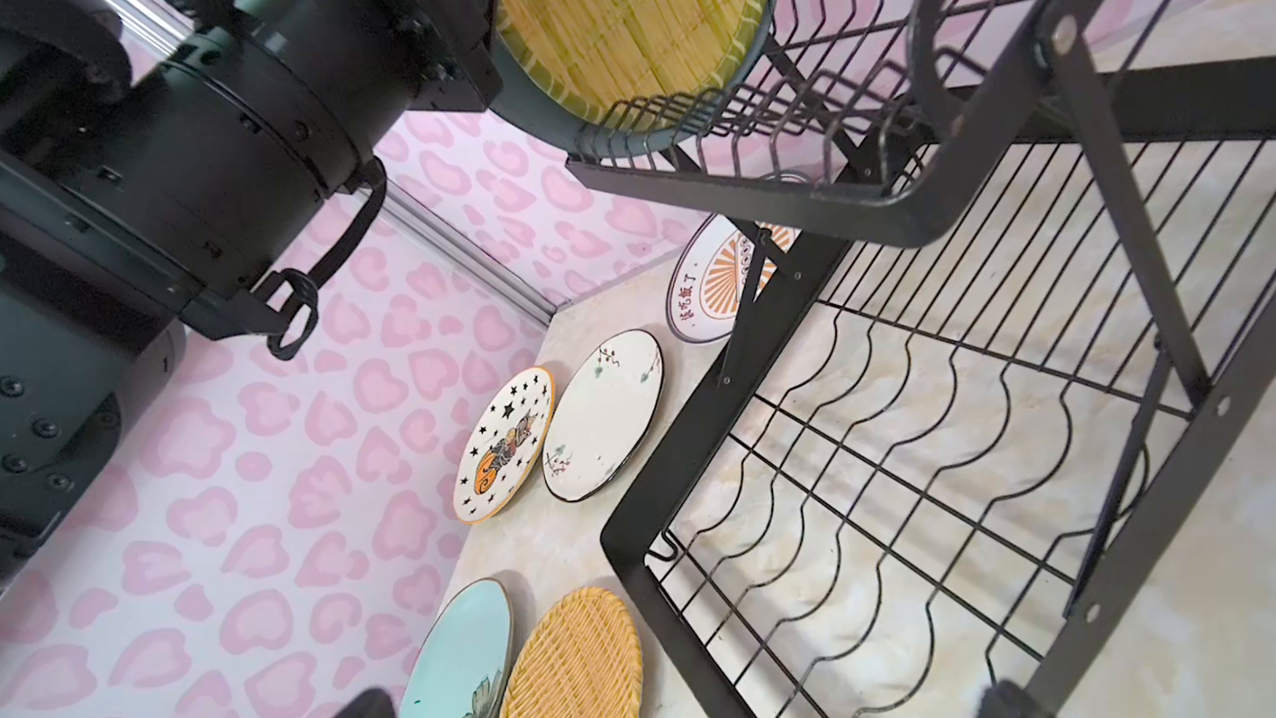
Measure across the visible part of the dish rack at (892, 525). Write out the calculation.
Actual size ≈ 32.1 cm
Opposite edges: (639, 101), (1214, 472)
Size in pixels = √((1214 - 639)² + (472 - 101)²) = 684 px
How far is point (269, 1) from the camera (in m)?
0.188
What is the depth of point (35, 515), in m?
0.182
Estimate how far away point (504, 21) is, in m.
0.282
